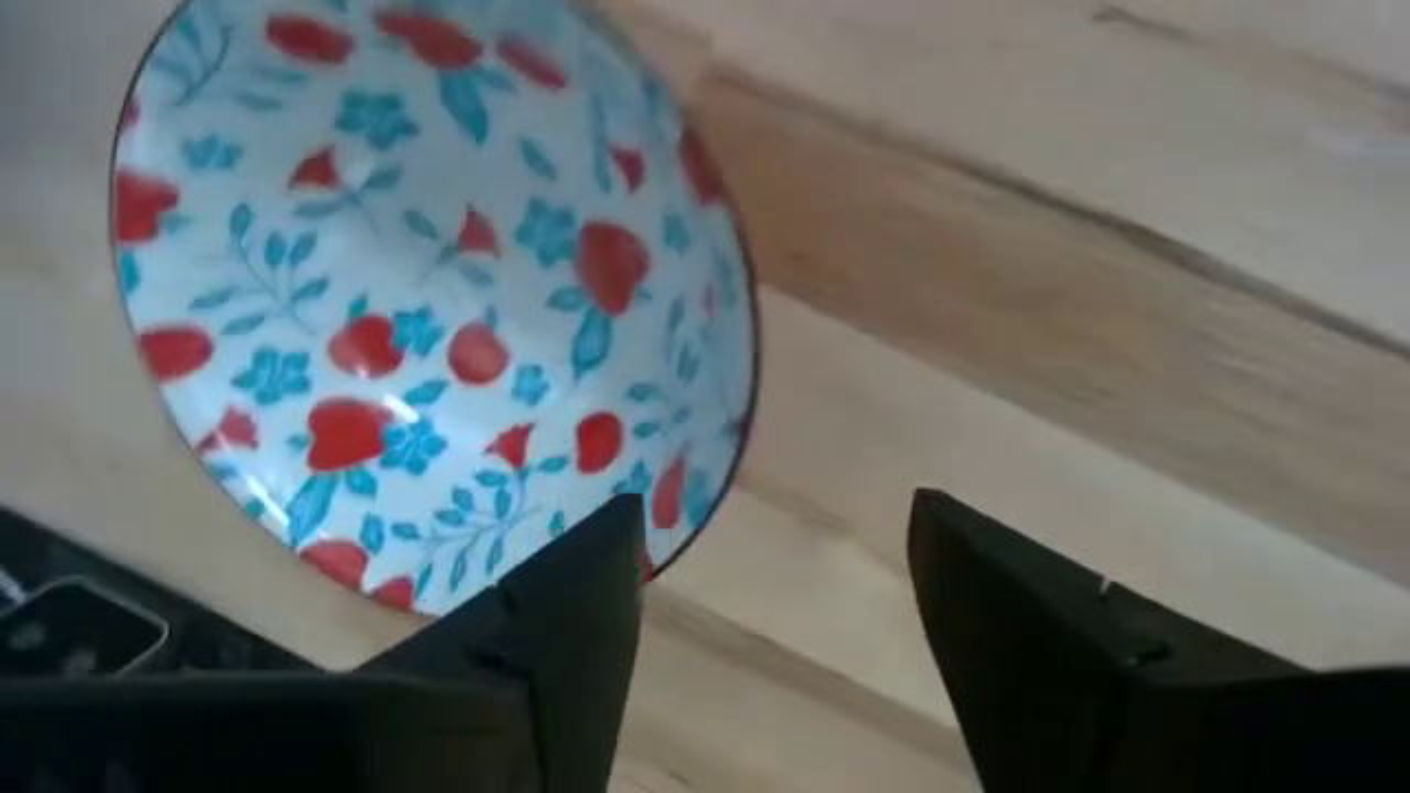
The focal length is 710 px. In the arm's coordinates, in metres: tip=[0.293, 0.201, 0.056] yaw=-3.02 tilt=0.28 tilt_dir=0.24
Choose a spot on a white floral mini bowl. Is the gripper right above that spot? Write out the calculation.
White floral mini bowl: at (437, 285)
Where the gripper would land: (837, 375)
Offset right in the image ≈ -0.093 m
Offset up in the image ≈ 0.018 m
Image right, in the arm's axes = (cos(yaw), sin(yaw)) = (cos(-3.02), sin(-3.02)) = (-0.993, -0.121)
Image up, in the arm's axes = (-sin(yaw), cos(yaw)) = (0.121, -0.993)
Move = offset right · image right + offset up · image up = -0.093 · (-0.993, -0.121) + 0.018 · (0.121, -0.993) = (0.095, -0.007) m
Goal = tip + move = (0.293, 0.201) + (0.095, -0.007) = (0.388, 0.194) m
Length of the move = √(0.095² + (-0.007)²) = 0.095 m
Lined up (within 0.02 m)? 0.095 ≥ 0.02, so no
